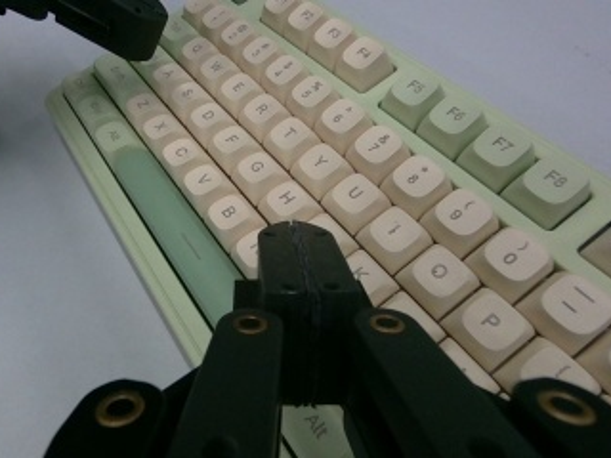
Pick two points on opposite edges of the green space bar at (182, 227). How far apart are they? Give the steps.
Actual size: about 1.8 cm
Endpoints: (158, 243), (198, 217)
Size in pixels = sqrt((198 - 158)^2 + (243 - 217)^2) = 48 px
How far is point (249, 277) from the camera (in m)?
0.14
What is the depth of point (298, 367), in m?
0.07
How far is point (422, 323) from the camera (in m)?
0.12
